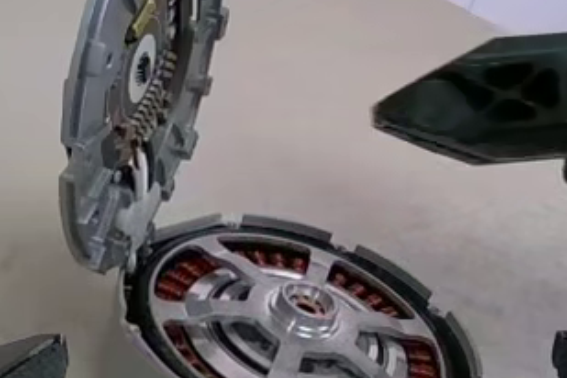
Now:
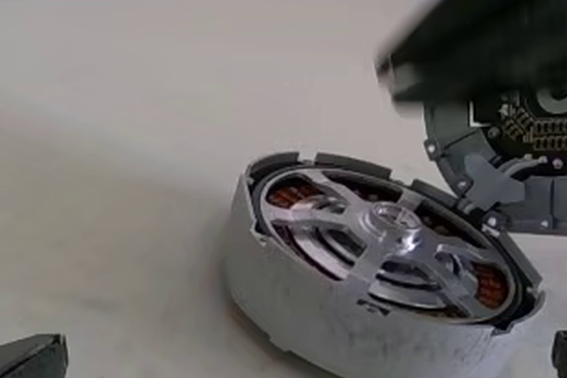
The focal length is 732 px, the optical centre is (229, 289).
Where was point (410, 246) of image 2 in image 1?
moved
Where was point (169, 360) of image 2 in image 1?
hidden
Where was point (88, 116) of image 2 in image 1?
hidden
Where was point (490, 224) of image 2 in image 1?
moved
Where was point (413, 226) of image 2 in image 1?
moved
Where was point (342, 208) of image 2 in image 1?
moved
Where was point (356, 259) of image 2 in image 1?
moved
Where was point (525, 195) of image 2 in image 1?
moved
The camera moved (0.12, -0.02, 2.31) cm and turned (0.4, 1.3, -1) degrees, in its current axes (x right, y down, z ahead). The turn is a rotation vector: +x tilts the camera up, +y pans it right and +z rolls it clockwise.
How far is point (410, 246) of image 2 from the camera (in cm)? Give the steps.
In image 1: it moved, so can't triangulate
Depth ≈ 19.6 cm
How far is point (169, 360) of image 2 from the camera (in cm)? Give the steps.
In image 1: hidden, so can't triangulate
Depth ≈ 18.1 cm
